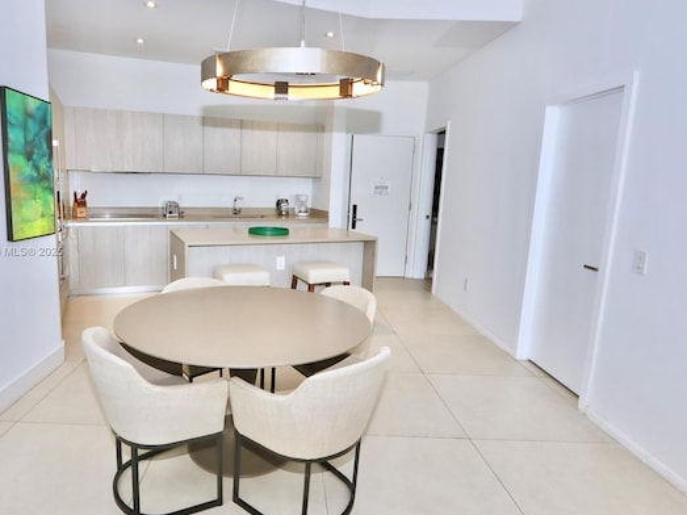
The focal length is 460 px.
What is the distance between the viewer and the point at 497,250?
14.0 feet

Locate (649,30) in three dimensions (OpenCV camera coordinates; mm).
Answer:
(1674, -1245, 2599)

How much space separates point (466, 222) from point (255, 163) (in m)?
2.73

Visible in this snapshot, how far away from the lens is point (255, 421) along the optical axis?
175cm

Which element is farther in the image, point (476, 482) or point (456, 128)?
point (456, 128)

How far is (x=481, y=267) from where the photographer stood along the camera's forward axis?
15.0 ft

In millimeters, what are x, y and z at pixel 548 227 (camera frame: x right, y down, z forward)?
(1575, -230, 3626)

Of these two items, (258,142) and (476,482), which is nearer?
(476,482)

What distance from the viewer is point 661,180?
2.50 metres

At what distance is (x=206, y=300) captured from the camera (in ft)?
8.21

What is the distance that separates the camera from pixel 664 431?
2.45m

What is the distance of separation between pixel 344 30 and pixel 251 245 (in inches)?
82.9

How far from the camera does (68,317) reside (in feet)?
13.9

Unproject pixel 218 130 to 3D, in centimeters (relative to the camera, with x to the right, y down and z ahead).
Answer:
(-155, -157, 552)

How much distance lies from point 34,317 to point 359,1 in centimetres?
338

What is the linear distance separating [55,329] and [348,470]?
7.71 feet

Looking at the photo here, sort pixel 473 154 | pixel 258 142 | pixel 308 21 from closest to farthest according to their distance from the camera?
pixel 308 21
pixel 473 154
pixel 258 142

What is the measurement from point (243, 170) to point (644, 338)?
4.56m

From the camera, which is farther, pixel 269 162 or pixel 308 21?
pixel 269 162

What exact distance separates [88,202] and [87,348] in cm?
425

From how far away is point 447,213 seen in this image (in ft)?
17.6

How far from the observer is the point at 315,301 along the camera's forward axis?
263 cm

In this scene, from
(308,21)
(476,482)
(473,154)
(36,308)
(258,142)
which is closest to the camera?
(476,482)
